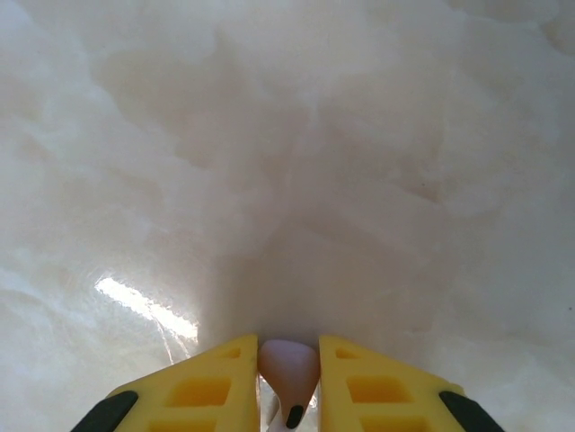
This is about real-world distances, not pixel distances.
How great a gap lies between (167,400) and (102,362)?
0.143 feet

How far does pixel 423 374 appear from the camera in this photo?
0.227ft

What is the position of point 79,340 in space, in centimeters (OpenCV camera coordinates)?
(-5.6, 3.3, 9.5)

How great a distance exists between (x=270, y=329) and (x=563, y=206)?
80 millimetres

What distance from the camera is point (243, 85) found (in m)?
0.082

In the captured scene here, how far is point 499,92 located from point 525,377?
0.075 m

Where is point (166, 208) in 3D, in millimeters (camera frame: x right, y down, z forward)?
(-30, -3, 87)

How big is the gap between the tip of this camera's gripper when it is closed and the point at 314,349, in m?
0.006

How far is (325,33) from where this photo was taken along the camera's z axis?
7.9 centimetres

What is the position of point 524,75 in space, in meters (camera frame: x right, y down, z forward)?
(0.054, -0.033, 0.081)

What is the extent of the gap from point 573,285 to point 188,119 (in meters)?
0.106

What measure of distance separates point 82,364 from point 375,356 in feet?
0.258

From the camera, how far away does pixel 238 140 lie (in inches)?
3.31

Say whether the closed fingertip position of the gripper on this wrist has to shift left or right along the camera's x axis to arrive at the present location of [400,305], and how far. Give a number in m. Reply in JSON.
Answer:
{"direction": "right", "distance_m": 0.029}

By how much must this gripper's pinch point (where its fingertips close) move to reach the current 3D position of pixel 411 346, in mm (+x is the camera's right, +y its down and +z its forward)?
(32, -1, 0)

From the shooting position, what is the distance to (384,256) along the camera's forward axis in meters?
0.089

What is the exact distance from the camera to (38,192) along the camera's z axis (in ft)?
0.285

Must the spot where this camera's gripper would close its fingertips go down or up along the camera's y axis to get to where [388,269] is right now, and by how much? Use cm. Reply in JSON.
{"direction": "up", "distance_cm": 2.3}

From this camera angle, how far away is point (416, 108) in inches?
3.24

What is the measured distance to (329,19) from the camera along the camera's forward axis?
0.079 m

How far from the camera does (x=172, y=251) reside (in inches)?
3.52

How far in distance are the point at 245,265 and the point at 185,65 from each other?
0.163 feet
